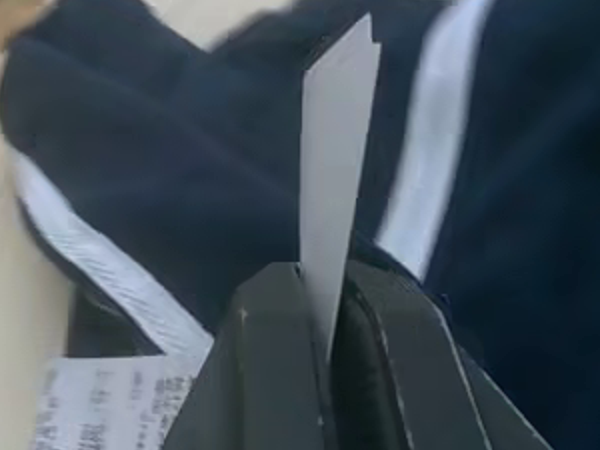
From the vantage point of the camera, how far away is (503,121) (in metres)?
0.180

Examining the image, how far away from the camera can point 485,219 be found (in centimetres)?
15.9

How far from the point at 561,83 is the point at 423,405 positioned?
0.138 metres

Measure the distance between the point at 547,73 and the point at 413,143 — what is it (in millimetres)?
36

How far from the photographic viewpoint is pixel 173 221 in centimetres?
15.2

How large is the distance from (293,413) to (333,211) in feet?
0.077

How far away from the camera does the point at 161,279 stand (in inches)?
5.61

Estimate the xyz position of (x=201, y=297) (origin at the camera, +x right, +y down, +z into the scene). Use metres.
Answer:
(-0.017, 0.012, 0.135)

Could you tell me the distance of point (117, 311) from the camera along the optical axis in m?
0.147

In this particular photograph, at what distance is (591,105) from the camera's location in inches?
6.76

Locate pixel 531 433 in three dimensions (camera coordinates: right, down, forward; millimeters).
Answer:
(18, 17, 65)

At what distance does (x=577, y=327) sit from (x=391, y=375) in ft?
0.254

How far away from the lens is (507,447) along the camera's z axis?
6.3 centimetres

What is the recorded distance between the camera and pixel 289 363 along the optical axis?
0.067 m

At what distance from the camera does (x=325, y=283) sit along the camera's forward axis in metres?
0.077

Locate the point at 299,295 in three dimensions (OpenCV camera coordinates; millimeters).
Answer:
(0, 7, 74)

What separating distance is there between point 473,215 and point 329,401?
10.2 cm
